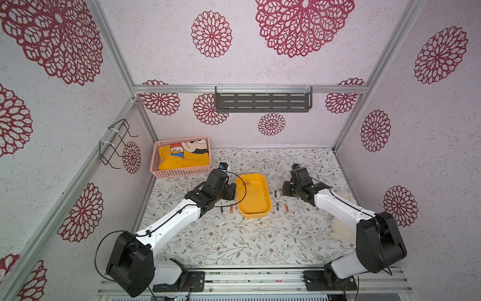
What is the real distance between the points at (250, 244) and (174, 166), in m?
0.577
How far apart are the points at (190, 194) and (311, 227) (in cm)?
62.7
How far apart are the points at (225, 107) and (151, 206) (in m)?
0.666
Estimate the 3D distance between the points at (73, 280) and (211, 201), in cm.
54.7
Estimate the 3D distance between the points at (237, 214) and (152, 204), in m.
0.450
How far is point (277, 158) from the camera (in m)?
1.195
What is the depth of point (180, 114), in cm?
108.7
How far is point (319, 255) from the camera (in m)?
0.821
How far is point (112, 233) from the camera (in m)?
0.457
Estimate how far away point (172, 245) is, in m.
0.850
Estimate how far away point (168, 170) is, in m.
1.040
